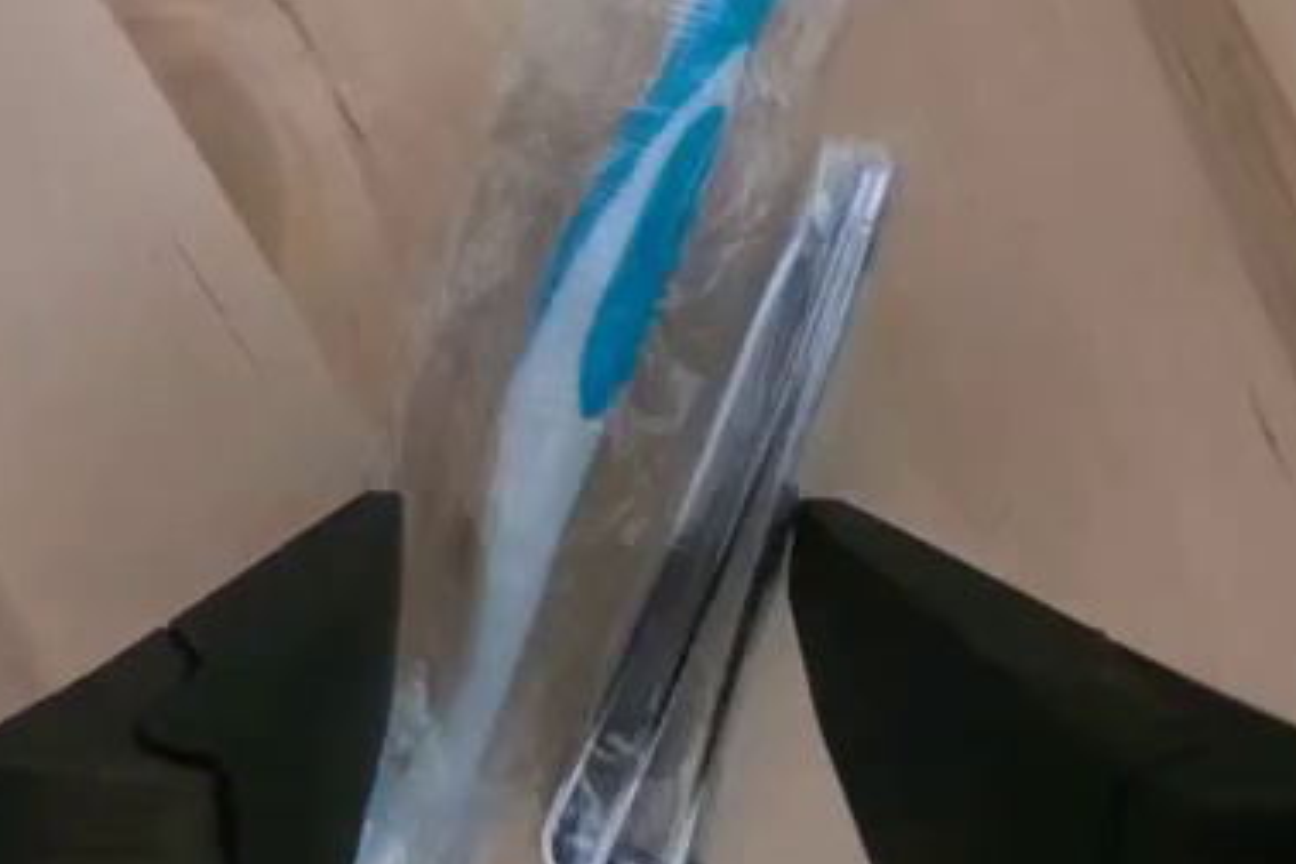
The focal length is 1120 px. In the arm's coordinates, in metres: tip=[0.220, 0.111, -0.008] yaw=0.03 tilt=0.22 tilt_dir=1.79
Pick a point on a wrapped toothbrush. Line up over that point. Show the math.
Wrapped toothbrush: pixel (625, 303)
Going straight down, the gripper lands at: (620, 521)
Gap right in the image ≈ 0.000 m
Gap up in the image ≈ 0.022 m
Image right, in the arm's axes = (cos(yaw), sin(yaw)) = (cos(0.03), sin(0.03)) = (1.000, 0.030)
Image up, in the arm's axes = (-sin(yaw), cos(yaw)) = (-0.030, 1.000)
Move = gap right × image right + gap up × image up = 0.000 × (1.000, 0.030) + 0.022 × (-0.030, 1.000) = (-0.001, 0.022) m
Target = tip + move = (0.220, 0.111) + (-0.001, 0.022) = (0.219, 0.133) m
Distance to move = √((-0.001)² + 0.022²) = 0.022 m
Already lined up (within 0.02 m)? 0.022 ≥ 0.02, so no
